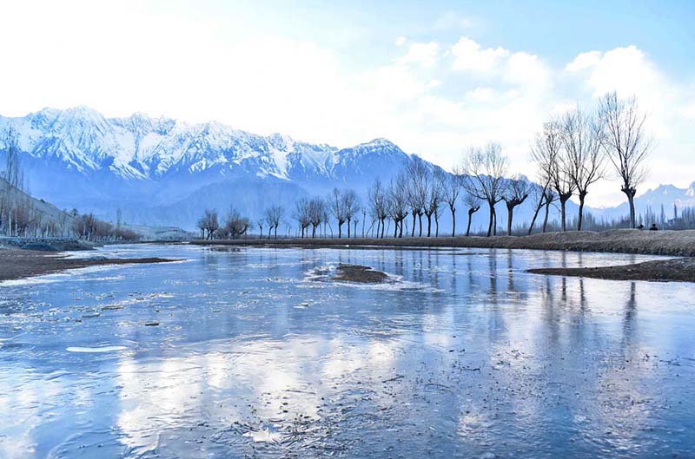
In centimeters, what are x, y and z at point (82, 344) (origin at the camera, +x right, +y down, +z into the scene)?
(-509, 220, 973)

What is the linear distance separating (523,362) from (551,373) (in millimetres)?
651

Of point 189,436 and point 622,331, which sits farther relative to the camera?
point 622,331

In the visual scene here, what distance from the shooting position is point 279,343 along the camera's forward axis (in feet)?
31.7

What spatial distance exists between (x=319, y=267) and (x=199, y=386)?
945 inches

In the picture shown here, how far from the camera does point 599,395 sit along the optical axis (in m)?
6.48

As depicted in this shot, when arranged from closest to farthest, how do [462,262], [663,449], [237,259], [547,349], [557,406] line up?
[663,449], [557,406], [547,349], [462,262], [237,259]

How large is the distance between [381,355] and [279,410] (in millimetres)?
2987

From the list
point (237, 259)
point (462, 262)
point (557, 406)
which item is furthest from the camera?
point (237, 259)

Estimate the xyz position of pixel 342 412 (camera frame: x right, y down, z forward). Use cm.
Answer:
(-6, 217, 598)

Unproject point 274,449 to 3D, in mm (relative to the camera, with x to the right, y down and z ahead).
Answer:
(-714, 2171, 4977)

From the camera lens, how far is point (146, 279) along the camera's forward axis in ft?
78.2

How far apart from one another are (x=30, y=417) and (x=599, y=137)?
65748 millimetres

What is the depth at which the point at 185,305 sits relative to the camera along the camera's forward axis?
14883mm

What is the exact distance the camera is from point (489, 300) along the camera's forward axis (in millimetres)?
15383

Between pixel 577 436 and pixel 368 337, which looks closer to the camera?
pixel 577 436

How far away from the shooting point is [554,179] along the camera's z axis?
66.4 metres

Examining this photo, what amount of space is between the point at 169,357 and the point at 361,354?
3291 millimetres

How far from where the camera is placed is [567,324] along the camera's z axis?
11.2 m

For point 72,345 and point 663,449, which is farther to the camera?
point 72,345

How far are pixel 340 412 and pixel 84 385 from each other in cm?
377

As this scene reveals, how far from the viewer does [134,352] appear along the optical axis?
895 centimetres

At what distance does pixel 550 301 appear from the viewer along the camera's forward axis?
49.3 ft
